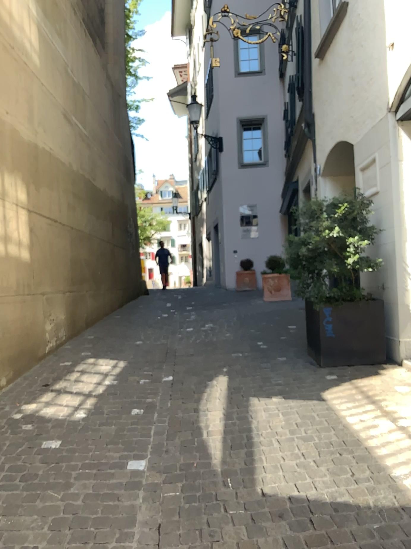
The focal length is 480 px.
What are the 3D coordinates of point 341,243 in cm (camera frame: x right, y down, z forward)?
(125, -29, 443)

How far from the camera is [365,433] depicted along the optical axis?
118 inches

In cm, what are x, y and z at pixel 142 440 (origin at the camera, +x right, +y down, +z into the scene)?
(-42, 109, 315)

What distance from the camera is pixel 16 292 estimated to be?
4.60m

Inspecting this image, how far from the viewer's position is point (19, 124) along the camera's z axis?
4937 mm

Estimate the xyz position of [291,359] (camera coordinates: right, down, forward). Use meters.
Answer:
(0.85, 0.84, 4.73)

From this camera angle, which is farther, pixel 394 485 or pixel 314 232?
pixel 314 232

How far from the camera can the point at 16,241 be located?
4.67m

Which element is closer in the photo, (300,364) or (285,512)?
(285,512)

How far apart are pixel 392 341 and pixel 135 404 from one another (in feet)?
8.60

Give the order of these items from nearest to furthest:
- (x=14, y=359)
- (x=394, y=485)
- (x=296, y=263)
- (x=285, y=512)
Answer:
(x=285, y=512)
(x=394, y=485)
(x=14, y=359)
(x=296, y=263)

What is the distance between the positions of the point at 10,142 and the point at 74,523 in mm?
3661

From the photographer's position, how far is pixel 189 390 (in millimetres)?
4080

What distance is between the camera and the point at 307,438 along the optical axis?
9.84 ft

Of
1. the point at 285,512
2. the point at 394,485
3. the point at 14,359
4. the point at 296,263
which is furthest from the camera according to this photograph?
the point at 296,263

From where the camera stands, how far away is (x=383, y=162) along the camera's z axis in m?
4.69

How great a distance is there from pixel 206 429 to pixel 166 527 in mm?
1083

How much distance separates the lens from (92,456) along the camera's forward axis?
2932mm

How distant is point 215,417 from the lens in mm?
3453

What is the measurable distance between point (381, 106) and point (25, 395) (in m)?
4.24

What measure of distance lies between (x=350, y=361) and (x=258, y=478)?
2.23 metres

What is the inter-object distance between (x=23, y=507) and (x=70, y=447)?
674 mm
